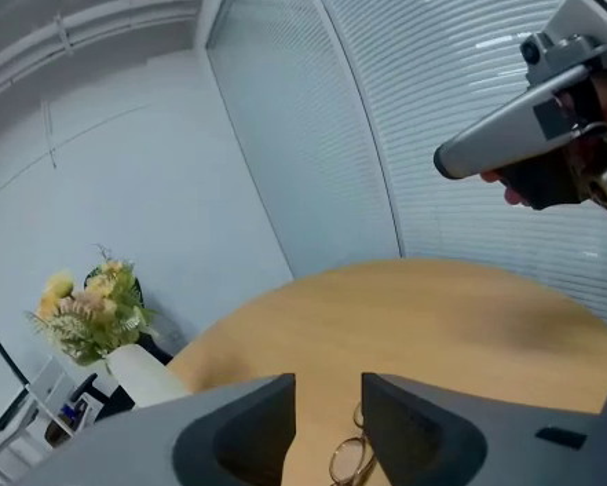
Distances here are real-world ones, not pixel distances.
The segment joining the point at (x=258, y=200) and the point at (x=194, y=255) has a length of 2 feet.
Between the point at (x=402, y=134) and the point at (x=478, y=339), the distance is 2 feet.
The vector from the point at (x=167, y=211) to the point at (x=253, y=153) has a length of 3 feet.
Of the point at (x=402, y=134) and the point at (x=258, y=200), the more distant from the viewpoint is the point at (x=258, y=200).
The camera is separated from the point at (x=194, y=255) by 5 feet.
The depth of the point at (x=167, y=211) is 5 feet.
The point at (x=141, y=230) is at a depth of 5 feet.
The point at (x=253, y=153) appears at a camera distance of 5 feet.
